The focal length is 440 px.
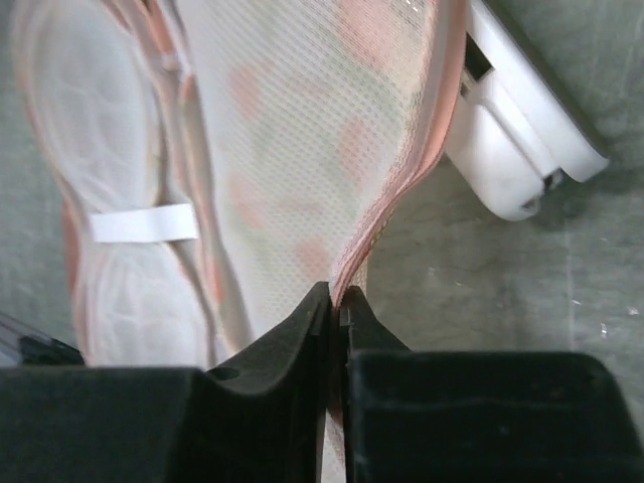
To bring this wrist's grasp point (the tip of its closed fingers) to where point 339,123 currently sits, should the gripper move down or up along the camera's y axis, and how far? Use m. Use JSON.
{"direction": "up", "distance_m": 0.064}

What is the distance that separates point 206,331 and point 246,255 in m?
0.086

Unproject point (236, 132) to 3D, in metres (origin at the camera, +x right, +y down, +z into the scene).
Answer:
(-0.038, -0.050, 0.202)

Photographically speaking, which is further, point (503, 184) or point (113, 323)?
point (113, 323)

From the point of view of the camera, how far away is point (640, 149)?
0.428ft

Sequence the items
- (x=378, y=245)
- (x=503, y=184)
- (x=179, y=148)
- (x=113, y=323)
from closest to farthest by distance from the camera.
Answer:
(x=503, y=184)
(x=378, y=245)
(x=179, y=148)
(x=113, y=323)

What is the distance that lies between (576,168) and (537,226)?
0.039m

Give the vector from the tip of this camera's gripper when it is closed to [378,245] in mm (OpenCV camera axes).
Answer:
(21, -16, 54)

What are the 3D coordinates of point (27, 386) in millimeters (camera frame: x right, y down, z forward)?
(-22, 11, 34)

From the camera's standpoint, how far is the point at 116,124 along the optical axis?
30.0cm

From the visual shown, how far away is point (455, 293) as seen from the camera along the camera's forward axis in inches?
7.20

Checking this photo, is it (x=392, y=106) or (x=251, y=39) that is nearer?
(x=392, y=106)

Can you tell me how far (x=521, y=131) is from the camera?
0.127 metres

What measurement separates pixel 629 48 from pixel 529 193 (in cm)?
5.5

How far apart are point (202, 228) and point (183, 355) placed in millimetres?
108

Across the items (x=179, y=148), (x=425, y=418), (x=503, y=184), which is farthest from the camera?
(x=179, y=148)

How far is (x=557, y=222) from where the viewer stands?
151 millimetres

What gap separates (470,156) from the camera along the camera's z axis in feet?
0.454

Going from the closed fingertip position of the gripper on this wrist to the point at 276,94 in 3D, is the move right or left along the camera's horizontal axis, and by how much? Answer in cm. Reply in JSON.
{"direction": "left", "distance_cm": 2.5}

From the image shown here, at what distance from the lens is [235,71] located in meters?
0.193

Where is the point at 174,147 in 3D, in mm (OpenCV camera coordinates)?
(-87, -56, 265)

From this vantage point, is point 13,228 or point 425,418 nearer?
point 425,418

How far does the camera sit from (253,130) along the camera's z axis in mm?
196

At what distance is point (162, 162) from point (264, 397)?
26.0cm

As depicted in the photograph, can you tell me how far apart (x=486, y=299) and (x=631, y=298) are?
5.1cm

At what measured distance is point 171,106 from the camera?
9.79 inches

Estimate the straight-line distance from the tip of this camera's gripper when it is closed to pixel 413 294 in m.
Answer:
0.060
